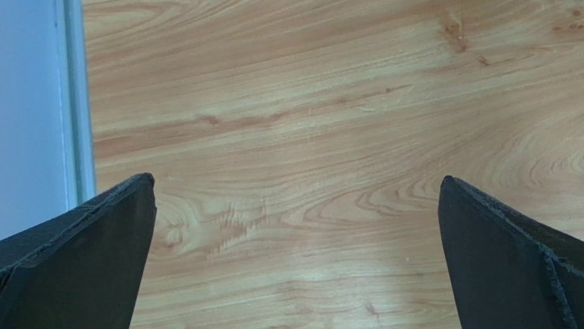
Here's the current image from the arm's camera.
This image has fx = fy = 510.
Input: Compute the depth of pixel (182, 16) in camera coordinates. Use centimetres. Leave out the unit.
Output: 45
Input: Find the distance between pixel (434, 212) and the camera. Use centimetres. Leave out the unit.
Output: 39
Input: Let me know the depth of pixel (194, 94). Use centimetres. Leave out the unit.
Output: 44
Input: Kindly provide the distance between pixel (205, 187) and pixel (569, 49). Use centimetres. Leave out the unit.
Output: 31
Input: What is the distance between the camera and pixel (569, 49)? Use centimetres. Leave out the unit.
Output: 38
Input: Depth of pixel (371, 42) from the viewer? Use centimetres. Leave out the unit.
Output: 41
Input: Estimate depth: pixel (297, 59). Use centimetres. Leave out the unit.
Output: 42
